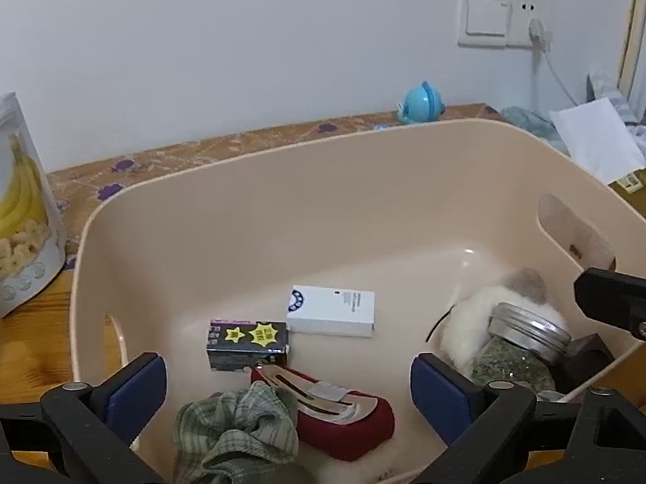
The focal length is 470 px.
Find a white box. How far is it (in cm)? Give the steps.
Position in the image: (331, 312)
Endpoints: (287, 308), (374, 315)
Size in pixels = √((374 − 287)² + (315 − 308)²) = 87 px
True size ≈ 5.9 cm
Depth = focal length × true size / size in pixels = 470 × 5.9 / 87 = 31.9 cm
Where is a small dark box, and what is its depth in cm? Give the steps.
Position in the image: (247, 346)
Endpoints: (206, 345), (289, 345)
Size in pixels = 289 − 206 = 83 px
True size ≈ 5.2 cm
Depth = focal length × true size / size in pixels = 470 × 5.2 / 83 = 29.4 cm
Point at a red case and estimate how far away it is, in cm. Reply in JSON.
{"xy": [348, 417], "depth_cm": 21.2}
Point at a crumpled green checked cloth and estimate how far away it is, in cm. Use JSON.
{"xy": [237, 432], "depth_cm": 20.2}
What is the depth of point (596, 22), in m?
0.588
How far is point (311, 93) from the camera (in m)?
0.564
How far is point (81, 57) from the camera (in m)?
0.457
